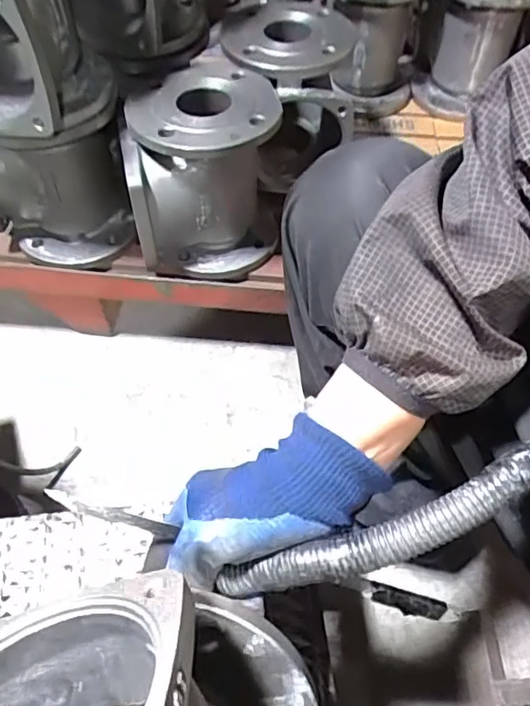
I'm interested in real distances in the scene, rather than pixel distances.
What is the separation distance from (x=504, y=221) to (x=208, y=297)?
510 mm

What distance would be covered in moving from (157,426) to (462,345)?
1.798 feet

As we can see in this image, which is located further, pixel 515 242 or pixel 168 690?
pixel 515 242

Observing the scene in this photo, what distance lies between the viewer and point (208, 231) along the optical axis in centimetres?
72.4

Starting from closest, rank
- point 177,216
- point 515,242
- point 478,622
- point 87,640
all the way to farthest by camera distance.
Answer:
point 515,242, point 87,640, point 478,622, point 177,216

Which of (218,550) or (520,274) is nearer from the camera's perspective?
(520,274)

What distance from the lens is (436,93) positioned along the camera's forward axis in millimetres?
965

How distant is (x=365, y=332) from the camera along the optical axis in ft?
0.979

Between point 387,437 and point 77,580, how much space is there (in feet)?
0.977

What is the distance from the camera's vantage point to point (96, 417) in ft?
2.536

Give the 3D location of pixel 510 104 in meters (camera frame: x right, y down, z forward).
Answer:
(0.120, -0.122, 0.276)

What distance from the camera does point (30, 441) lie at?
2.477 ft

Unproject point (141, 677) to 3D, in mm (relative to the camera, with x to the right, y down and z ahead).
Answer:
(-64, 168, 292)

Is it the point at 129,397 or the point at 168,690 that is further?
the point at 129,397

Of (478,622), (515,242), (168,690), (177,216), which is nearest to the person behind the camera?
(168,690)

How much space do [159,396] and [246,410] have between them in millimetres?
124

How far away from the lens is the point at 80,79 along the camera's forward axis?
627 mm

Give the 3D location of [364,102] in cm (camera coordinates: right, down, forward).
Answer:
(17.3, -43.5, 97.8)

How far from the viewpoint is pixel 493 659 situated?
569 millimetres

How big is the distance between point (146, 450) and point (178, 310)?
0.195 m

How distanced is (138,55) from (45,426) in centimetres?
48.5

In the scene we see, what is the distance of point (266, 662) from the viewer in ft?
1.004

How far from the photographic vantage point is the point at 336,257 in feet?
1.241
